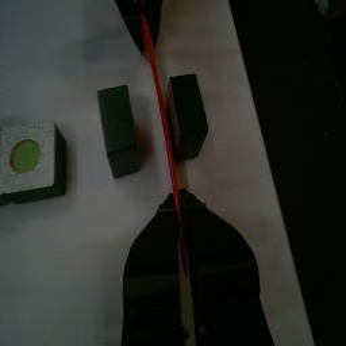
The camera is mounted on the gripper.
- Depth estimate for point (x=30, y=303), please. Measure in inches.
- It's about 5.1 in away.
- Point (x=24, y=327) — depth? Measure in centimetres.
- Depth: 12.7 cm.
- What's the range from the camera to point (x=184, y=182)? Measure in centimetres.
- 15.6 cm or so.
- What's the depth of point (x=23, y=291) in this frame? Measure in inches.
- 5.2 in from the camera.
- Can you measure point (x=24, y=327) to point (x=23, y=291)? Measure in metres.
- Roughly 0.016 m.
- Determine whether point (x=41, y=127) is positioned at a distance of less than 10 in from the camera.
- Yes.
